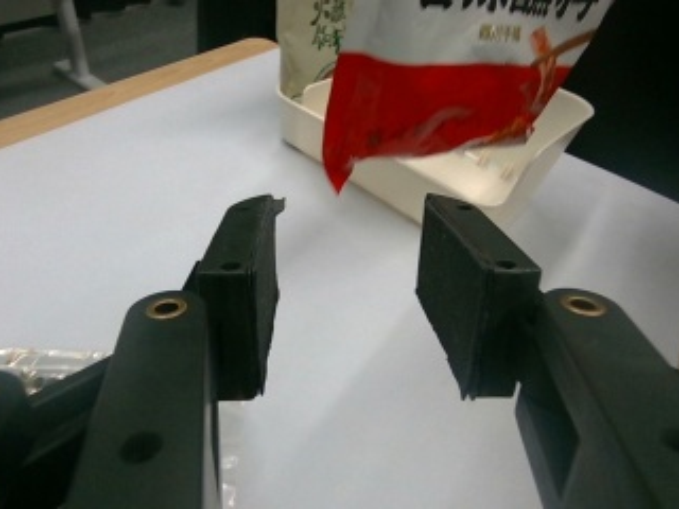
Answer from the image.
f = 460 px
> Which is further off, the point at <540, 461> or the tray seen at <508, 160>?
the tray seen at <508, 160>
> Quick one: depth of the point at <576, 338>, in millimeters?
~70 mm
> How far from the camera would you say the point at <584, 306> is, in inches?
~3.1 in
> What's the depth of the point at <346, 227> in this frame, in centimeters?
~36.4 cm
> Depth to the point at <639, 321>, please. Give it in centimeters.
~34.2 cm
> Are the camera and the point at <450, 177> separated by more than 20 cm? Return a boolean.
true
